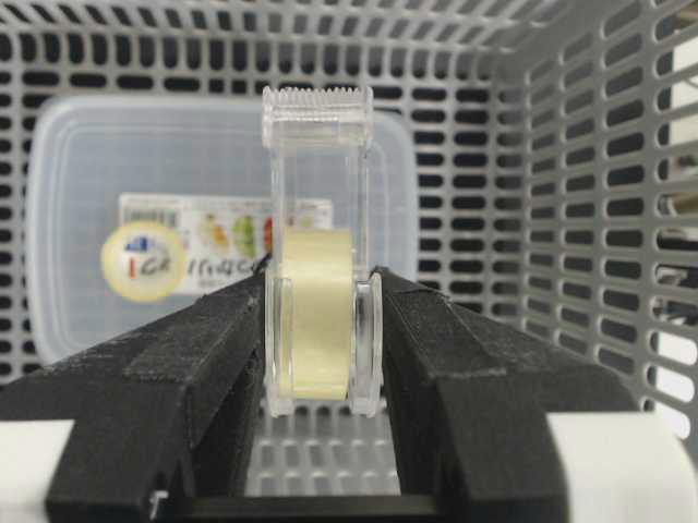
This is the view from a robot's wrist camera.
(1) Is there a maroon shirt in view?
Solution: no
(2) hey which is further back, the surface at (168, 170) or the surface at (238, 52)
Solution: surface at (238, 52)
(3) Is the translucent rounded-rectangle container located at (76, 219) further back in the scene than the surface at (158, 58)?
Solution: no
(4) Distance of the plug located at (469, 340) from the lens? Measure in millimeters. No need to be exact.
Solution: no plug in this image
